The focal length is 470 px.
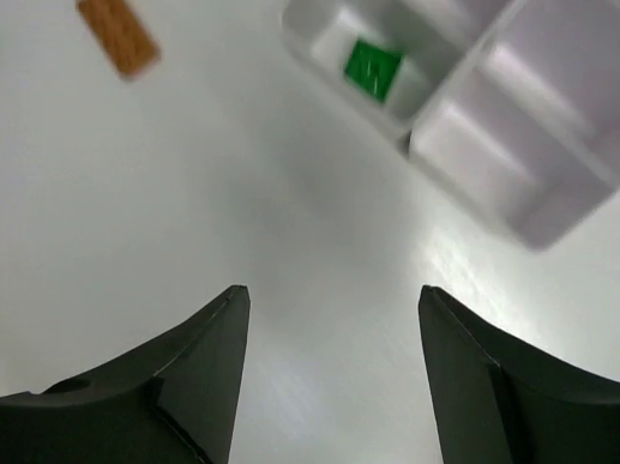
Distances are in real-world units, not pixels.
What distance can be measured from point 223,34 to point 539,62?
0.210 m

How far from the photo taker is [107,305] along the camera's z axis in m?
0.351

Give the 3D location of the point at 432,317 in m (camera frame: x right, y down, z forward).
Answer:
(0.034, 0.023, 0.127)

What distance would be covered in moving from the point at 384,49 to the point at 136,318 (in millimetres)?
253

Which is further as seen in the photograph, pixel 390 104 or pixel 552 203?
pixel 390 104

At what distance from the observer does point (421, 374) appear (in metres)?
0.319

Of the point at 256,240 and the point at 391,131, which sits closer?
the point at 391,131

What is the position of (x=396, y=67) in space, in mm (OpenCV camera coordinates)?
(55, -104, 294)

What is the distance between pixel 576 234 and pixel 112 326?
1.083 ft

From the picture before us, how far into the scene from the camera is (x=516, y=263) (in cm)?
30.6

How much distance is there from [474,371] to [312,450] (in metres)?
0.278

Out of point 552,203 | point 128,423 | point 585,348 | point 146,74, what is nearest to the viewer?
point 128,423

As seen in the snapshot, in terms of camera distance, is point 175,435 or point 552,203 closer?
point 175,435

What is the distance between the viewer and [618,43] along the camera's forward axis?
208 mm

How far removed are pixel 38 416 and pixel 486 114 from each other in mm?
273

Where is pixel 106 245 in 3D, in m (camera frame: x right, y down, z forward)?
(-0.146, 0.010, 0.349)

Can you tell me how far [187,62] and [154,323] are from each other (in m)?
0.186

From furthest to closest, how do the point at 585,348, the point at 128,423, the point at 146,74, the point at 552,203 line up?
the point at 146,74
the point at 585,348
the point at 552,203
the point at 128,423

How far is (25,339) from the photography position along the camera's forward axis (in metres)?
0.362

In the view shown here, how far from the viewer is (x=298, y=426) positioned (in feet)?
1.096

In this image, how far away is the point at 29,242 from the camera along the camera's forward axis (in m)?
0.358

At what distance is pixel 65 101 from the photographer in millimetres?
350

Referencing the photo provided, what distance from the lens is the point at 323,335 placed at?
0.328 meters
